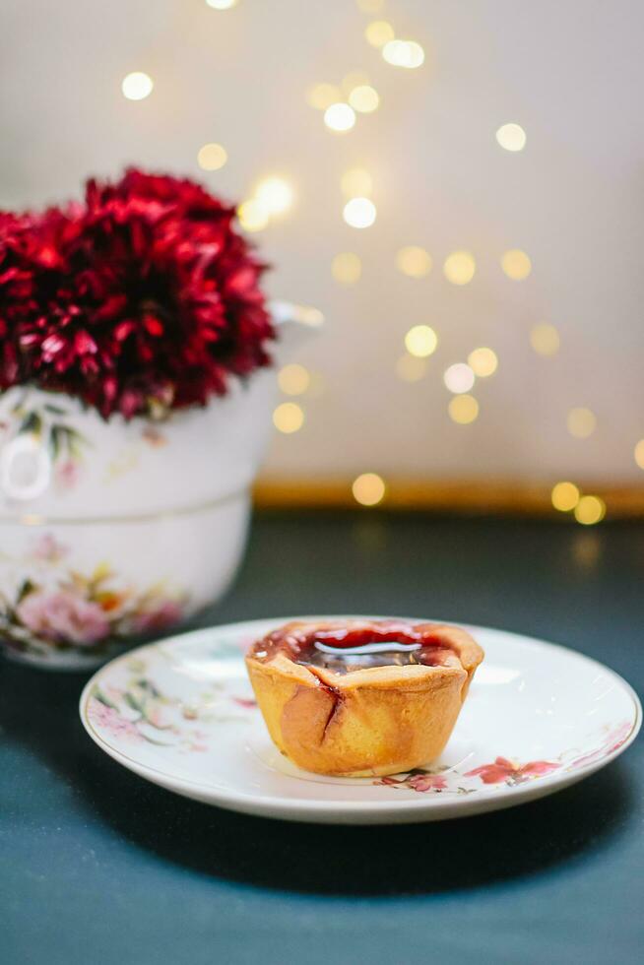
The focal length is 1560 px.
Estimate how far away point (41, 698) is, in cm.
55.2
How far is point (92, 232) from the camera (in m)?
0.516
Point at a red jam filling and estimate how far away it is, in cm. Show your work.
Pixel: (354, 646)
Edge pixels: (254, 646), (451, 652)
Size in the image = √((451 − 254)² + (652 − 646)²) = 197 px
True size ≈ 6.1 cm
Depth = focal length × true size / size in the image = 1560 × 6.1 / 197 = 48.3 cm
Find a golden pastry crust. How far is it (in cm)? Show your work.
Pixel: (362, 701)
Edge pixels: (260, 705), (465, 695)
Size in the image = √((465 − 260)² + (705 − 695)²) = 205 px
True size ≈ 6.0 cm
Depth = focal length × true size / size in the image = 1560 × 6.0 / 205 = 45.7 cm
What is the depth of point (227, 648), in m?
0.552
